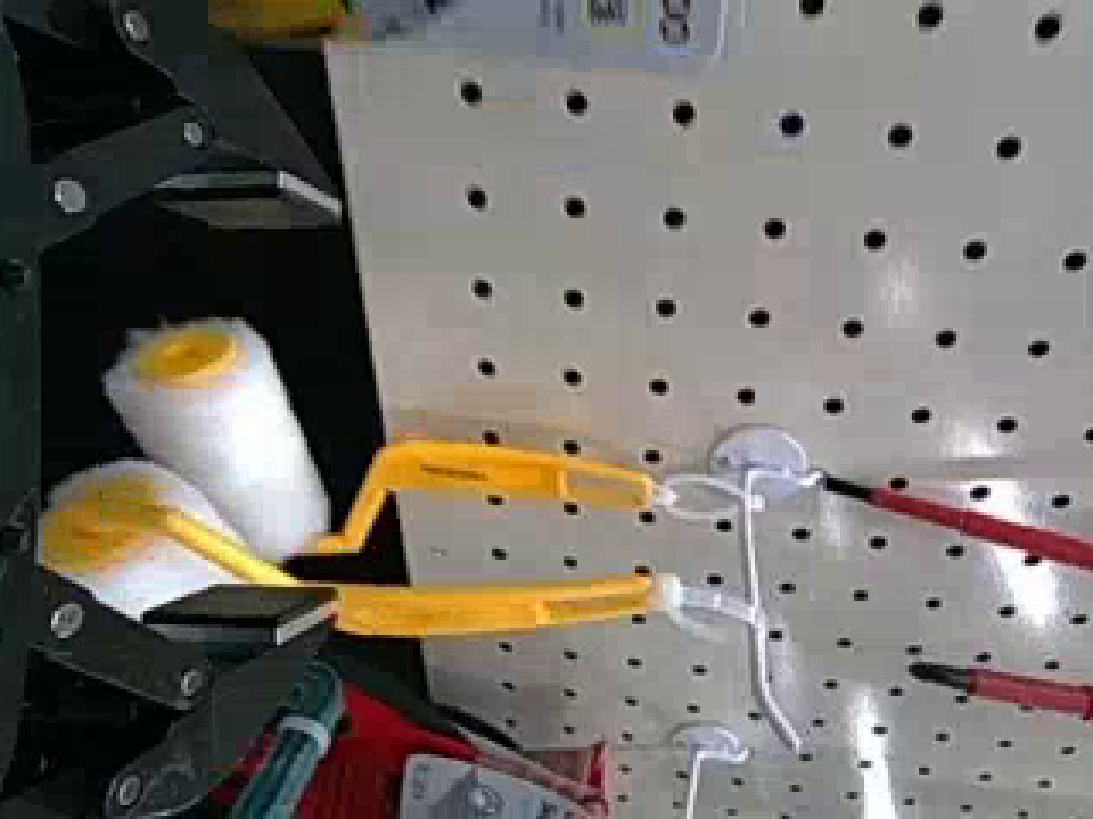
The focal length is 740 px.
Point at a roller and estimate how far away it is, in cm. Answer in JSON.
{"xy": [192, 383], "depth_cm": 21.1}
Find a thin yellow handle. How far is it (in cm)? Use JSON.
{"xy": [414, 465], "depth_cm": 24.8}
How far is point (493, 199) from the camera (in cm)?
21.8
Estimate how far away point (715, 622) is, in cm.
31.0
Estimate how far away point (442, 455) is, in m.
0.246
